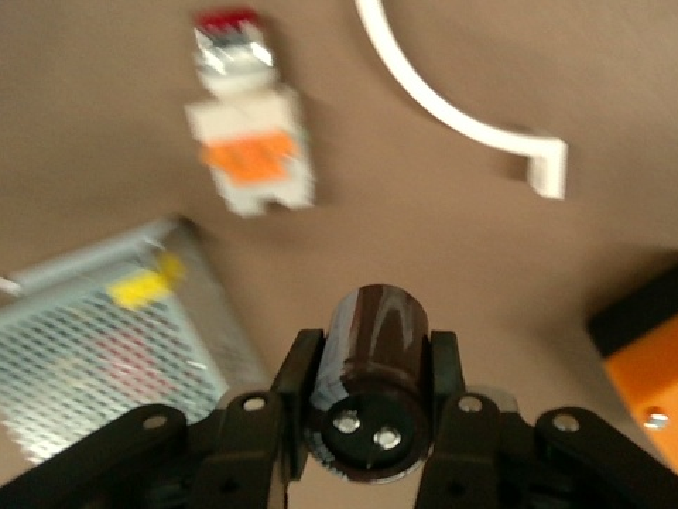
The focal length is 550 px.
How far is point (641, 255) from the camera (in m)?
0.262
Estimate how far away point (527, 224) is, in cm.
25.7
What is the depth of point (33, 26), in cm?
22.8
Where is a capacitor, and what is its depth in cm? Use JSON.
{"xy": [369, 420], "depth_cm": 12.5}
